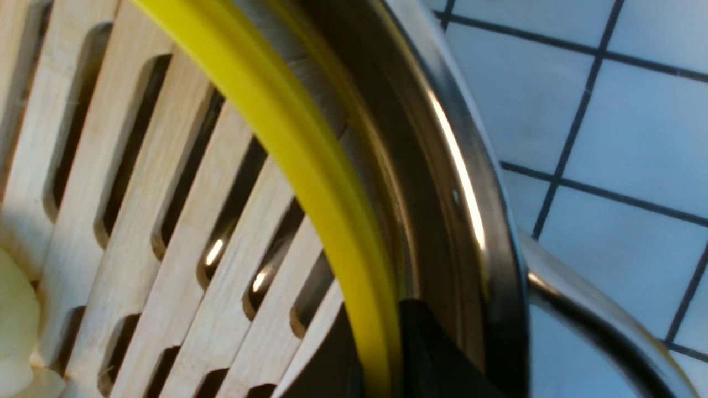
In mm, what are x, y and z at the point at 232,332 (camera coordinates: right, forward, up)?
(-33, 125, -31)

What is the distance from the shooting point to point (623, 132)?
14.4 centimetres

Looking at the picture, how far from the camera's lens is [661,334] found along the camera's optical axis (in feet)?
0.49

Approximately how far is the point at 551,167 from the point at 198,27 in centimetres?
12.0

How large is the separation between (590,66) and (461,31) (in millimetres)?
39

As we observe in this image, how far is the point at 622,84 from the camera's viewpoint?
143 mm

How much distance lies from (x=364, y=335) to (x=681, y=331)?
0.12 m

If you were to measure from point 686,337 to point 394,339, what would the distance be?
116 millimetres

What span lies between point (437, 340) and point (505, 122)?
85mm

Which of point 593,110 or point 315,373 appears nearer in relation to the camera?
point 315,373

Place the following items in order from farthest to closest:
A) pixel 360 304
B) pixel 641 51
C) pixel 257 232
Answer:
pixel 641 51, pixel 257 232, pixel 360 304

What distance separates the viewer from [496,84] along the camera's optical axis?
0.502 feet

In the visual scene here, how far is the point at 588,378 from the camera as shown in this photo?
16.1cm

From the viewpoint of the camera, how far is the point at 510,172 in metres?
0.16

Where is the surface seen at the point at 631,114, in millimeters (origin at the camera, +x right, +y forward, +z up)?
(76, 143, 27)

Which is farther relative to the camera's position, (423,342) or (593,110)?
(593,110)

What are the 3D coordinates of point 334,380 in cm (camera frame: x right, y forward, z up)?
(-0.5, 8.0, -2.8)

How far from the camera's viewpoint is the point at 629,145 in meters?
0.14

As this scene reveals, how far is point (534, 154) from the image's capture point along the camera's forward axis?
0.15 meters

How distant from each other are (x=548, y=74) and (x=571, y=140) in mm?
20

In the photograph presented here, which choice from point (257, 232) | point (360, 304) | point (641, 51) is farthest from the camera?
point (641, 51)

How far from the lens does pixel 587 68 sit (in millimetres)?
145
